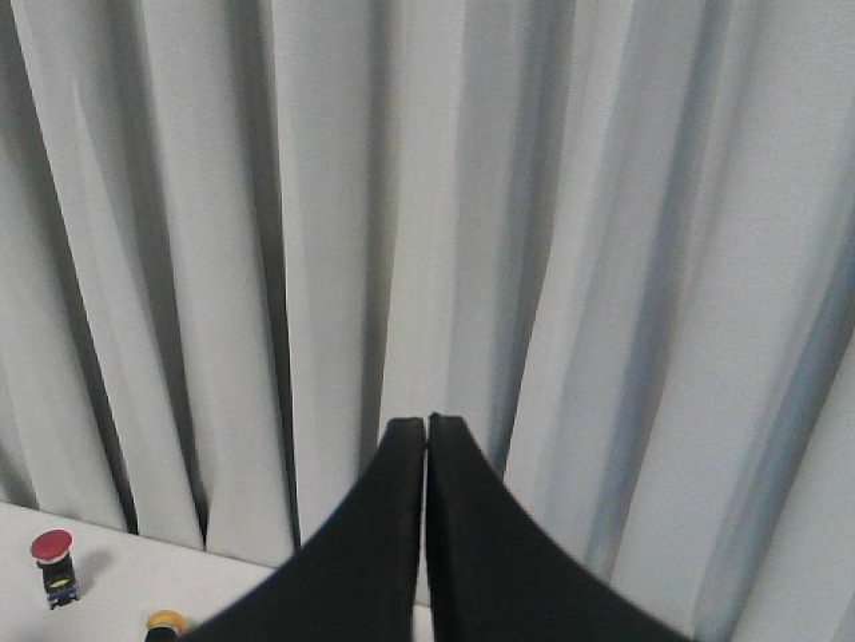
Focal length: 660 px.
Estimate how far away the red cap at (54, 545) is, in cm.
66.0
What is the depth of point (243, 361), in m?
0.63
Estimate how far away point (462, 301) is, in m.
0.54
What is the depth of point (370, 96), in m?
0.53
